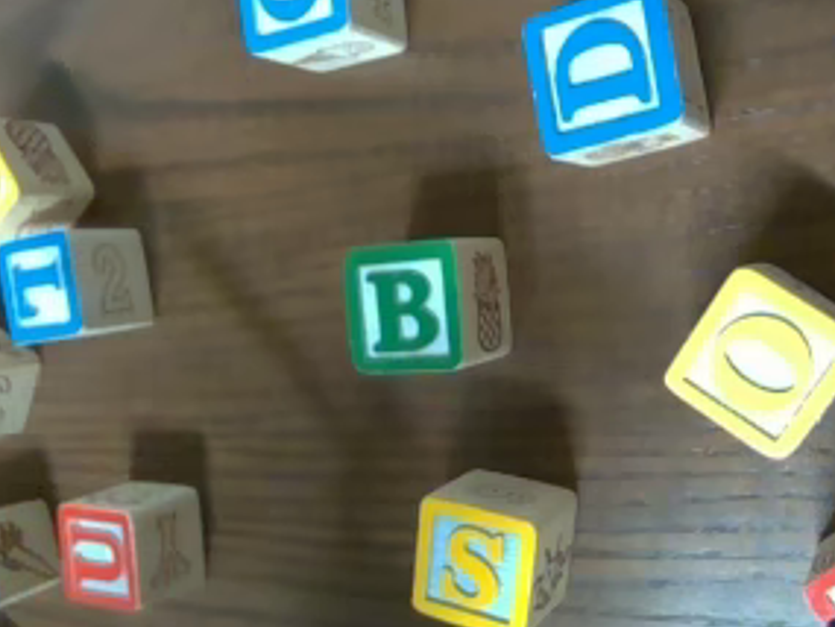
Q1. Which way sideways should the yellow block at (772, 355) move so that it sits halfway across the photo horizontally?
A1. left

Q2. Is the width of the yellow block at (772, 355) smaller than 1.4 cm? Reply YES or NO.
A2. NO

